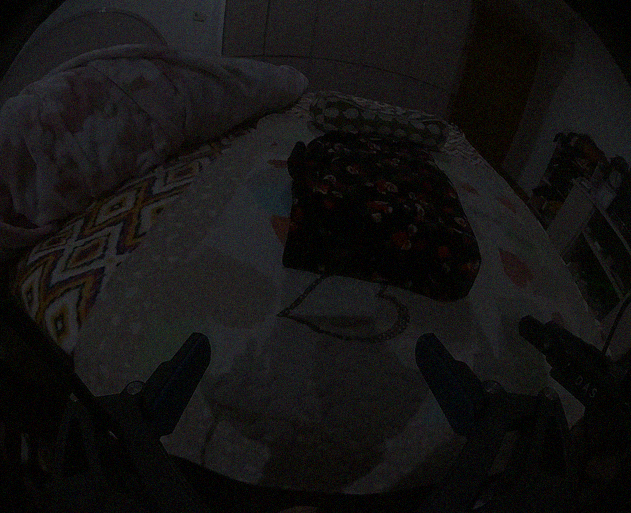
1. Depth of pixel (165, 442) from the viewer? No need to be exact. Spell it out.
Thirteen centimetres
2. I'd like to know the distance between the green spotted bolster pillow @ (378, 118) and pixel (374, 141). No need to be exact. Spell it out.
Twenty-seven centimetres
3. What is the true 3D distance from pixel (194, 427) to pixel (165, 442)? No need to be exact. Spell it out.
Three centimetres
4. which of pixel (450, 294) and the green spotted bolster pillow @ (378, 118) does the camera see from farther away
The green spotted bolster pillow @ (378, 118)
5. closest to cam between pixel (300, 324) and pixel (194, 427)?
Pixel (194, 427)
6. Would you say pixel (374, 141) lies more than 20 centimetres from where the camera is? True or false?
True
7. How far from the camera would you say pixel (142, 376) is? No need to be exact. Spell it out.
Sixteen centimetres
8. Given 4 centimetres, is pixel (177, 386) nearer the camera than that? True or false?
False
